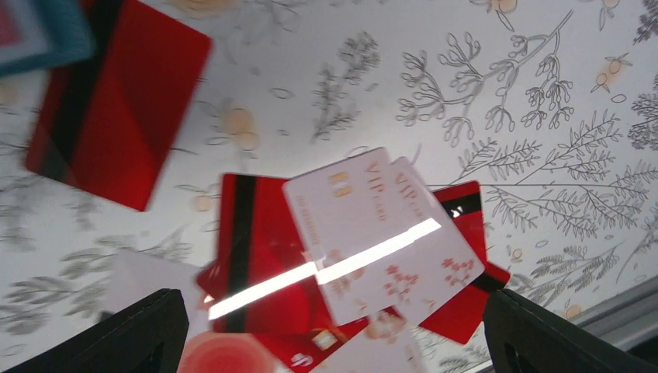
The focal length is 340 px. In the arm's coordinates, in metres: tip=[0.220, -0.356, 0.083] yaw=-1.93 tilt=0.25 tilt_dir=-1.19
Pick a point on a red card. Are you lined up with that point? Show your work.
Red card: at (117, 97)
Spot straight below the gripper: (308, 213)
Gap right in the image ≈ -0.080 m
Gap up in the image ≈ 0.059 m
Image right, in the arm's axes = (cos(yaw), sin(yaw)) = (cos(-1.93), sin(-1.93)) = (-0.352, -0.936)
Image up, in the arm's axes = (-sin(yaw), cos(yaw)) = (0.936, -0.352)
Move = gap right × image right + gap up × image up = -0.080 × (-0.352, -0.936) + 0.059 × (0.936, -0.352) = (0.083, 0.054) m
Goal = tip + move = (0.220, -0.356) + (0.083, 0.054) = (0.303, -0.302) m
Distance to move = √(0.083² + 0.054²) = 0.099 m
Lined up (within 0.02 m)? 0.099 ≥ 0.02, so no
